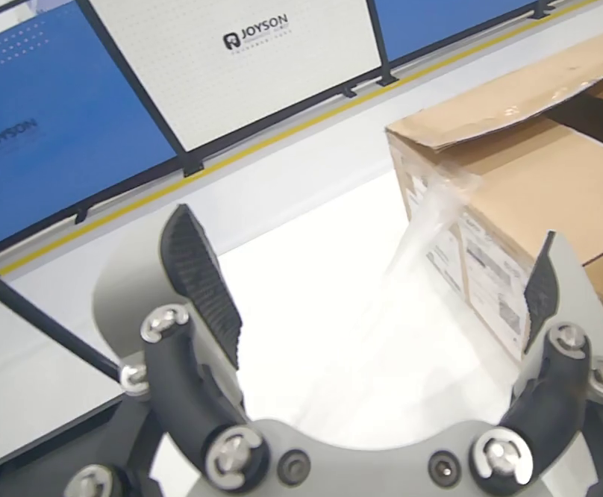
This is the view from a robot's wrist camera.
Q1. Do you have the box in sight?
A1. yes

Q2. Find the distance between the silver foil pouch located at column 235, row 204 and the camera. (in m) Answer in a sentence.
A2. This photo doesn't show any silver foil pouch.

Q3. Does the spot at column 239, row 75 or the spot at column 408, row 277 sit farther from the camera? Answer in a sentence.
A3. Between the spot at column 239, row 75 and the spot at column 408, row 277, the greater distance from the camera belongs to the spot at column 239, row 75.

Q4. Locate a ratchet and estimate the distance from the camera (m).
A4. The camera can't see the ratchet from here.

